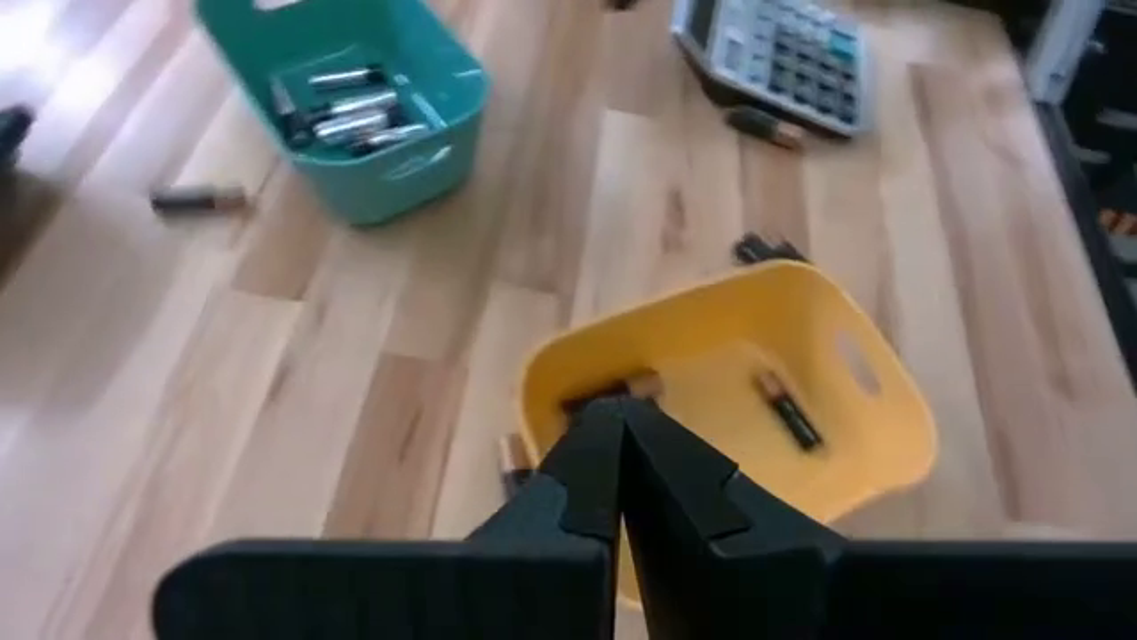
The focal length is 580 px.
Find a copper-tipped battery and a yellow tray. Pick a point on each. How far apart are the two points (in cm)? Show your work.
Copper-tipped battery: at (768, 383), depth ~ 28.7 cm
Yellow tray: at (768, 319), depth ~ 28.2 cm
Gap in the image plane ~ 3.2 cm
Depth gap = 28.7 - 28.2 = 0.5 cm
Straight-line distance = sqrt(gap in the image plane**2 + depth gap**2) = sqrt(3.2**2 + 0.5**2) = 3.2 cm
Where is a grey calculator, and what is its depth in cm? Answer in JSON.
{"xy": [775, 54], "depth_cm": 37.8}
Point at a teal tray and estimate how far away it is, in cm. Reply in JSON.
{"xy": [313, 36], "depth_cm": 34.9}
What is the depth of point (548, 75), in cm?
37.9
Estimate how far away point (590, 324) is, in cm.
23.4
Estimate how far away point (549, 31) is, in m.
0.401
